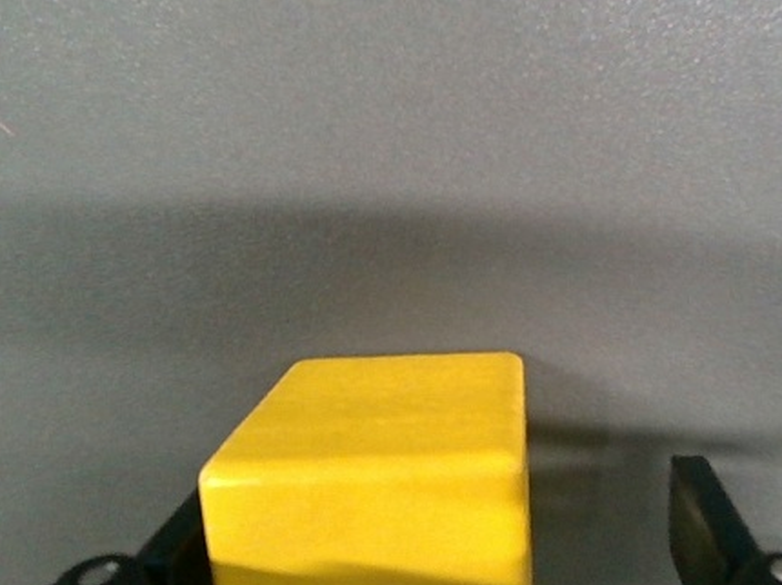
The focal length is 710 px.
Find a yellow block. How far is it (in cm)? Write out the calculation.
Location: (366, 498)
Endpoints: (205, 520), (527, 508)
Span in the image = √((527 - 205)² + (520 - 508)²) = 322 px
Physical span ≈ 4.8 cm
Depth = focal length · physical span / span in the image = 710 · 4.8 / 322 = 10.6 cm
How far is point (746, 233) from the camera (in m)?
0.148
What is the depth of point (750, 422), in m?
0.155
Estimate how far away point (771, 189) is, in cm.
14.7
